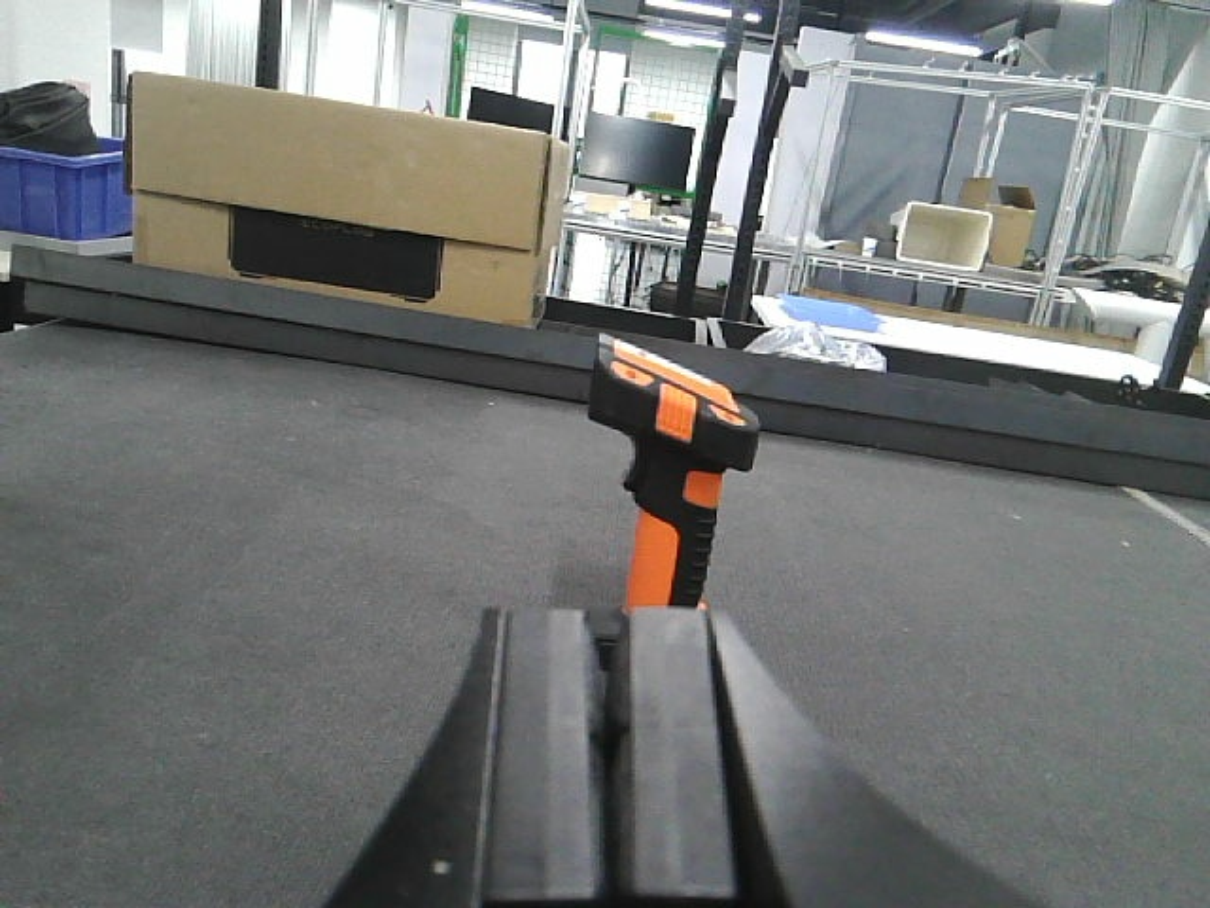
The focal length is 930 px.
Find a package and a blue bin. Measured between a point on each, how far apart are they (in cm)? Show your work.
Package: pixel (426, 212), depth ~ 108.8 cm
Blue bin: pixel (57, 197), depth ~ 174.5 cm
Difference in the image plane ~ 83.2 cm
Depth difference = 174.5 - 108.8 = 65.7 cm
Total distance = sqrt(difference in the image plane**2 + depth difference**2) = sqrt(83.2**2 + 65.7**2) = 106.0 cm
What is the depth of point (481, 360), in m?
1.101
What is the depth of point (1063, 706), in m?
0.574
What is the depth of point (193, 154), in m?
1.073
